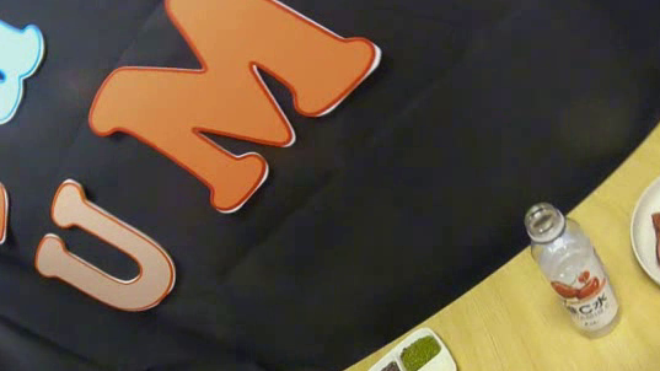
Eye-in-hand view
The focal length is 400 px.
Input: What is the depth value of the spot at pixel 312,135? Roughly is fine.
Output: ~53 cm.
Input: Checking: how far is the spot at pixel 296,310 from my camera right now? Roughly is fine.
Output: ~65 cm.
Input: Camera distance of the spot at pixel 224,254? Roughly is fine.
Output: ~60 cm.
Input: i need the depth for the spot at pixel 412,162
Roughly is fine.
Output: ~54 cm.
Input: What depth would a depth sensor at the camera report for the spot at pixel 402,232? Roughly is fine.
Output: ~59 cm.
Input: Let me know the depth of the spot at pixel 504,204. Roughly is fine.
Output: ~55 cm.
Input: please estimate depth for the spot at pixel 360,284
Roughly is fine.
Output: ~63 cm.
